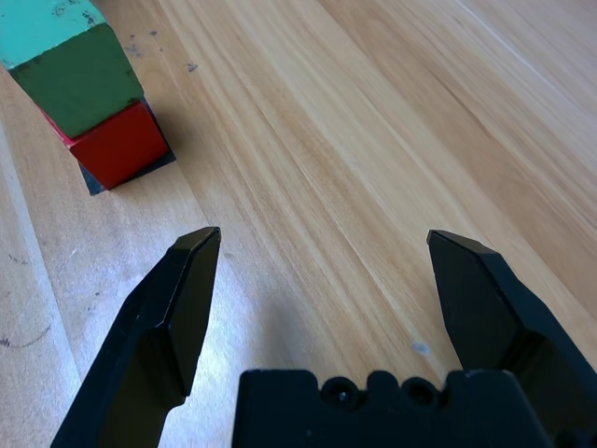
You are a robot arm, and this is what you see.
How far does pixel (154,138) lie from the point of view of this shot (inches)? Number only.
7.5

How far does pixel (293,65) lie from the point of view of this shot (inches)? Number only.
9.2

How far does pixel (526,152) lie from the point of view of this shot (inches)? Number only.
8.2

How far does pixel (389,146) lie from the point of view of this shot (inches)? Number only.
8.2

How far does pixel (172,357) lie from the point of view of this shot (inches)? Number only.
3.0

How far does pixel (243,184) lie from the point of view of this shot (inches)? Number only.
7.8

